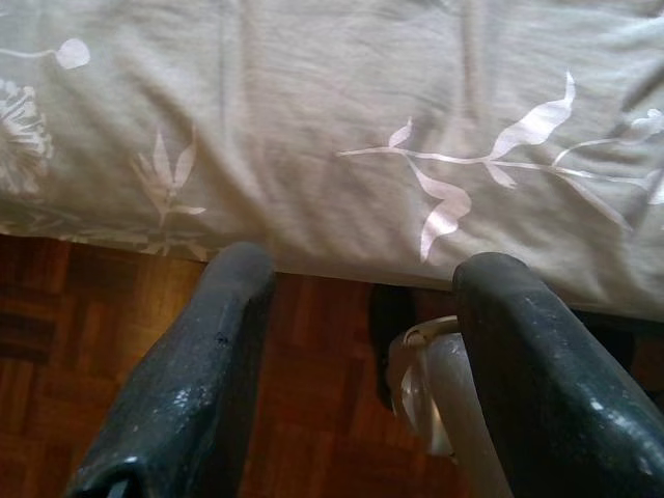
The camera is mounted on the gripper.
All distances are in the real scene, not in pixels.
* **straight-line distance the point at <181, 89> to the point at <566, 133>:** 20 centimeters.
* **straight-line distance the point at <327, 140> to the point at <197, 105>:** 8 centimeters.
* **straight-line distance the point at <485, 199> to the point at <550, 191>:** 3 centimeters.
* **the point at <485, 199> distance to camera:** 22 centimeters.
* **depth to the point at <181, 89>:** 23 centimeters.
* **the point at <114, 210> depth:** 25 centimeters.
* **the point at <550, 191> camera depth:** 21 centimeters.
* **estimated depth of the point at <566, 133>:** 20 centimeters.
